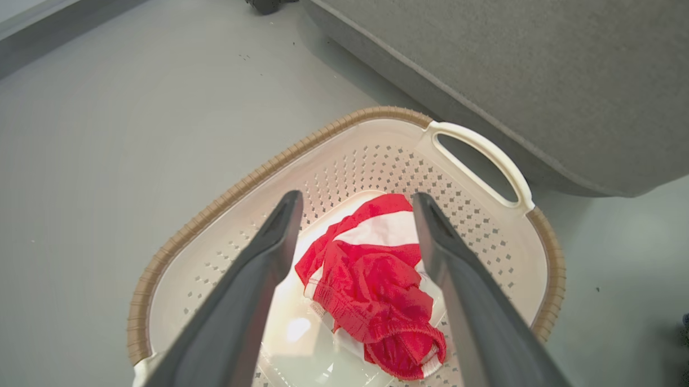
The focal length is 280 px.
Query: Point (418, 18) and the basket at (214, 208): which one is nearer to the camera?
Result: the basket at (214, 208)
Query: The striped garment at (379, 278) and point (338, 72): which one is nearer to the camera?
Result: the striped garment at (379, 278)
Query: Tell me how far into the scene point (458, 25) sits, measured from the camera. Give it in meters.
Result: 0.256 m
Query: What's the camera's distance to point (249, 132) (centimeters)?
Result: 41.6 cm
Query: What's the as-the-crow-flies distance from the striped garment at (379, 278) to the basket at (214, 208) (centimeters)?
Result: 16.9 cm
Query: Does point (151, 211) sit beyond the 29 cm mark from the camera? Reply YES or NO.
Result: YES
